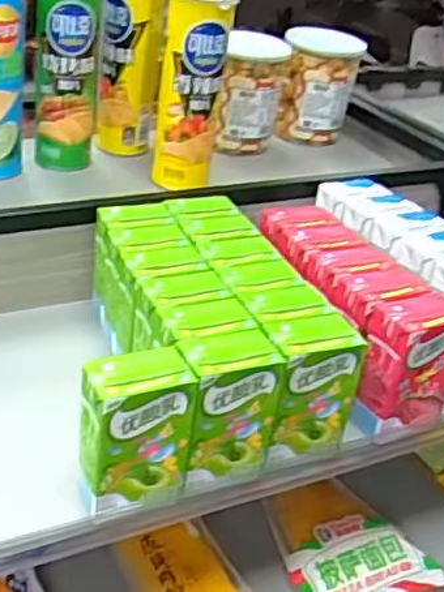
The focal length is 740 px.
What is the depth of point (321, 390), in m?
0.517
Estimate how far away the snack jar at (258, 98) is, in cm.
94.2
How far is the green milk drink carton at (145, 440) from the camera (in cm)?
48.3
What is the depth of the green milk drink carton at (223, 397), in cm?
51.7
